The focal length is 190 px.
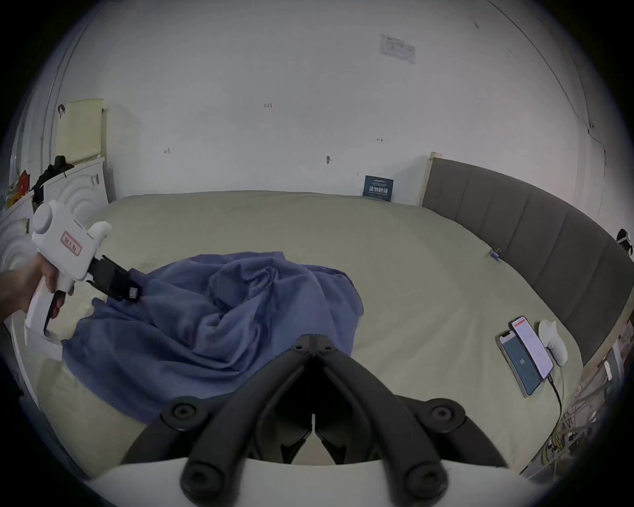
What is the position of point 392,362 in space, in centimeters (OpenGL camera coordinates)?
(9.7, -14.1, -20.4)

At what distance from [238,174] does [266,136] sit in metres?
0.256

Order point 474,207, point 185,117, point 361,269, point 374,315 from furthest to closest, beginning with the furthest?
point 185,117 > point 474,207 > point 361,269 > point 374,315

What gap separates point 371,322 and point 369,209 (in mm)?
593

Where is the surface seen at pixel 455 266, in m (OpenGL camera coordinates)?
(0.356, -0.031, -0.400)

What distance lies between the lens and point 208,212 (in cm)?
58.5

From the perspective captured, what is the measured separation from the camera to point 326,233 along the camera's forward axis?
0.508 m

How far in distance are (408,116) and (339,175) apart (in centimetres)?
55.6

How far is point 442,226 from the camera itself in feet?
2.071

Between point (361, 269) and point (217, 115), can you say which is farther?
point (217, 115)

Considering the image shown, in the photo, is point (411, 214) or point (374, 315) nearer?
point (374, 315)

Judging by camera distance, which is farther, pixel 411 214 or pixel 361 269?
pixel 411 214

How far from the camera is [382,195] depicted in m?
1.039

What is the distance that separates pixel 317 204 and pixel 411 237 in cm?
39.7

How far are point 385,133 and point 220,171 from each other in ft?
3.118

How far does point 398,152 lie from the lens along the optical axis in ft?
2.995

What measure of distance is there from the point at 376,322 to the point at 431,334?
0.306 ft

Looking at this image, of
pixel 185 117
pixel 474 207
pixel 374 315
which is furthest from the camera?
pixel 185 117

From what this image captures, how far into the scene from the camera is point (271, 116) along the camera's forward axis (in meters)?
0.781

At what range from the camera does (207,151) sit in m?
0.832

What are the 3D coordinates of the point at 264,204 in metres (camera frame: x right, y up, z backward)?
(-0.210, 0.197, -0.709)

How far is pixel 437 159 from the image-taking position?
81.8 cm

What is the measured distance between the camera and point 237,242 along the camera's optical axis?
0.419 m
